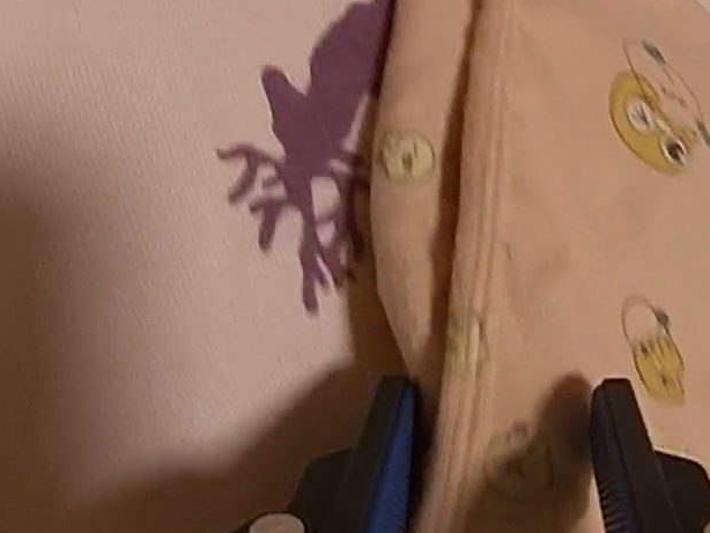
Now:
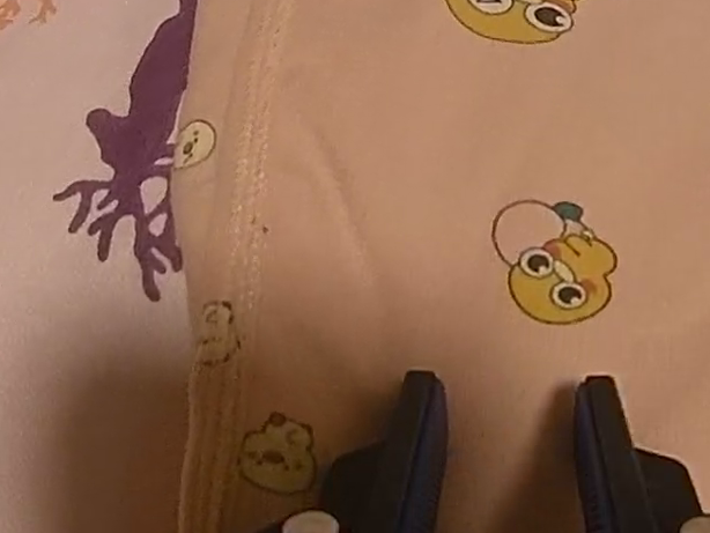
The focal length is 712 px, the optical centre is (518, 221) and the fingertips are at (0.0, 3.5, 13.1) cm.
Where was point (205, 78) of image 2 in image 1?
[419, 87]
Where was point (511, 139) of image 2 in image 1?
[640, 245]
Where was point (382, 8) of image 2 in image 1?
[573, 84]
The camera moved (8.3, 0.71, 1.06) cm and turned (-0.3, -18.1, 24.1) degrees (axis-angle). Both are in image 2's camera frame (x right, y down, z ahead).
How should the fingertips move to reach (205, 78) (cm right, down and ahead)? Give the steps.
In image 1: (419, 87)
Lens distortion: significant, but it mostly cancels in the depth
With the camera's turn undone = (419, 87) rotated by (0.3, 18.1, -24.1) degrees = (592, 89)
Disparity in x = 592 - 205 = 387 px
Pixels from centre = 592 - 518 = 74 px
Depth = (focal length * move right - pixels from centre * move ahead) / disparity = (712 * 8.3 - 74 * 1.06) / 387 = (5909.6 - 78.44) / 387 = 5831.16 / 387 = 15.1 cm
Right of the camera: about -7.3 cm
Down from the camera: about -3.3 cm
Offset = (right, down, depth) - fingertips = (-7.3, -3.3, 15.1) - (0.0, 3.5, 13.1) = (-7.3, -6.8, 2.0) cm
Between the fingers? no
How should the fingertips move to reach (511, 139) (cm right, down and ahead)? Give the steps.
In image 1: (640, 245)
Lens distortion: small
With the camera's turn undone = (640, 245) rotated by (0.3, 18.1, -24.1) degrees = (885, 135)
Disparity in x = 885 - 511 = 374 px
Pixels from centre = 885 - 518 = 367 px
Depth = (focal length * move right - pixels from centre * move ahead) / disparity = (712 * 8.3 - 367 * 1.06) / 374 = (5909.6 - 389.02) / 374 = 5520.58 / 374 = 14.8 cm
Right of the camera = (x - centre x) * depth / focal length = (511 - 518) * 14.8 / 712 = -0.1 cm
Down from the camera = (y - centre y) * depth / focal length = (139 - 221) * 14.8 / 712 = -1.7 cm
Offset = (right, down, depth) - fingertips = (-0.1, -1.7, 14.8) - (0.0, 3.5, 13.1) = (-0.1, -5.2, 1.7) cm
Between the fingers? no
